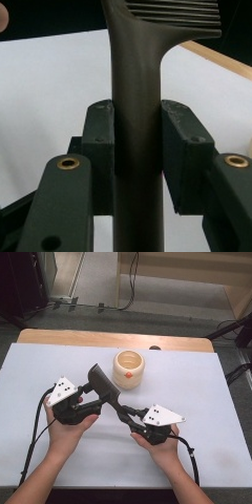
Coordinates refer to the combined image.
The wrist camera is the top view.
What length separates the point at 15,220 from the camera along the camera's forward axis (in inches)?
2.61

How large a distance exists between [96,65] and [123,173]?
0.334m

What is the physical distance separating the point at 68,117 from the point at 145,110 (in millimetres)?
210

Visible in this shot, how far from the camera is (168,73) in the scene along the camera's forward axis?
0.407 m

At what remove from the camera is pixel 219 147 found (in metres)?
0.273

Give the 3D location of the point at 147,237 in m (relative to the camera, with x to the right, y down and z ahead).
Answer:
(0.008, 0.040, 0.094)

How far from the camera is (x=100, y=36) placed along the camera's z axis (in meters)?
0.518

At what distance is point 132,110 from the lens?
90 mm

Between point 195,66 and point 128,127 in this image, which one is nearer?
point 128,127

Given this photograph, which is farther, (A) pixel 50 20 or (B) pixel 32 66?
(A) pixel 50 20

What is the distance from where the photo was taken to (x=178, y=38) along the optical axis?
0.096 metres

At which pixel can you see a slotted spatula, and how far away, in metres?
[136, 105], 0.090 metres

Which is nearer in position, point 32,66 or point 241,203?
point 241,203

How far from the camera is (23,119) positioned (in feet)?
0.910

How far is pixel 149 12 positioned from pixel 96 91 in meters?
0.250

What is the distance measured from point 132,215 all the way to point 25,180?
0.146 metres

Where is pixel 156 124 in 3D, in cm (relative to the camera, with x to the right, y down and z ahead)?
(1.1, 0.0, 9.4)

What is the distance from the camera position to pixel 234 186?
0.203 feet
